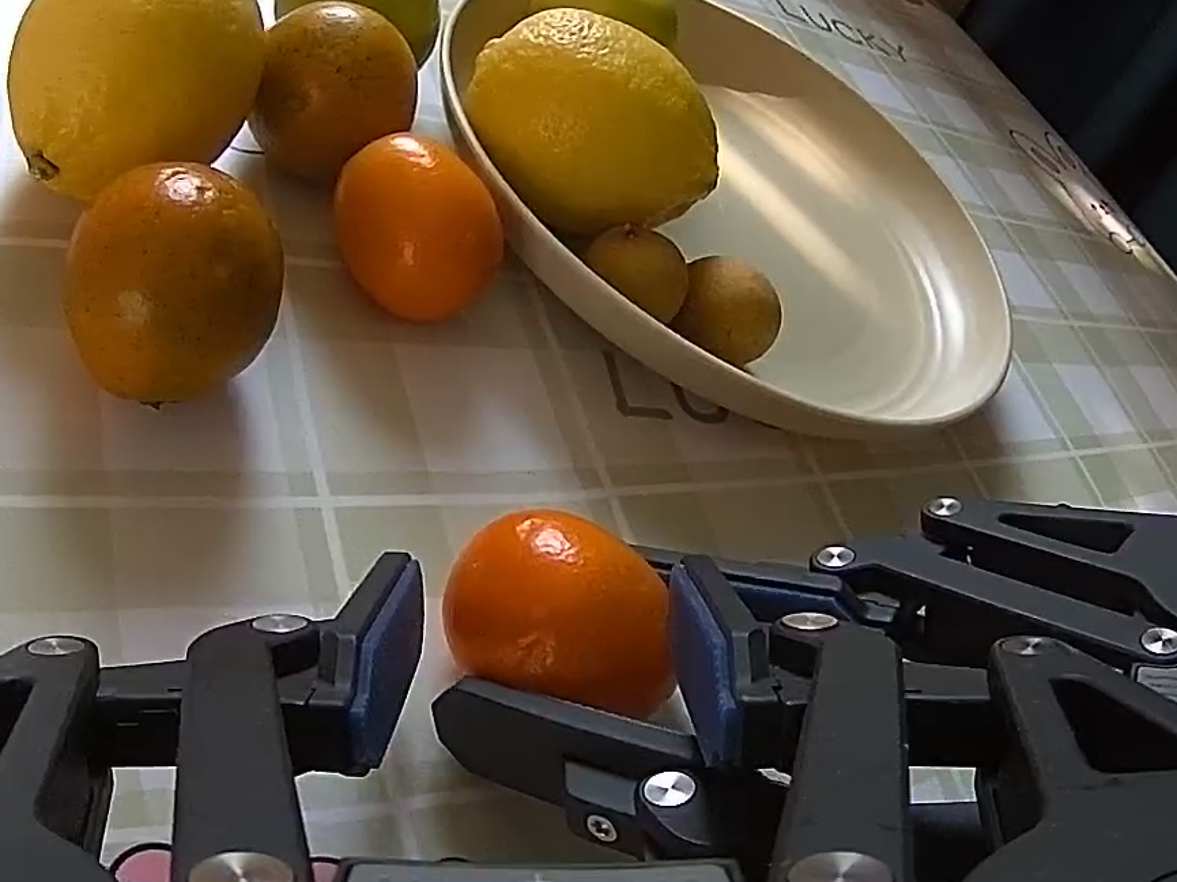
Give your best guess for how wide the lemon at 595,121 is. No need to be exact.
0.05m

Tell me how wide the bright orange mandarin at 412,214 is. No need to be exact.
0.04m

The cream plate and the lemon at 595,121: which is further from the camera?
the cream plate

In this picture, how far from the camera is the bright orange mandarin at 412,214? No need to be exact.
0.21m

